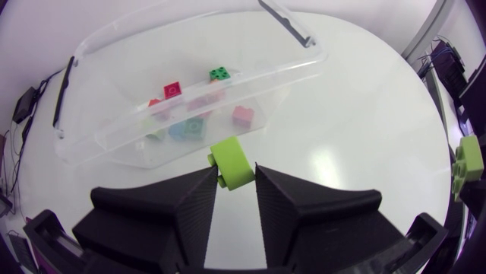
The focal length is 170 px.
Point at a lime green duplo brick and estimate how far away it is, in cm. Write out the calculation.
Pixel: (228, 158)
Opposite edges: (218, 142), (240, 186)
Span in pixels = sqrt((240 - 218)^2 + (186 - 142)^2) = 49 px
Actual span ≈ 3.2 cm
Distance = focal length * actual span / span in pixels = 170 * 3.2 / 49 = 11.1 cm
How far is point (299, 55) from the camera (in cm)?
17.1
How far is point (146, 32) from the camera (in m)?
0.202
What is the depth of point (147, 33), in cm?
20.6
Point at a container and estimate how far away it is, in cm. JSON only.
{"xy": [147, 60], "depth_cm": 24.2}
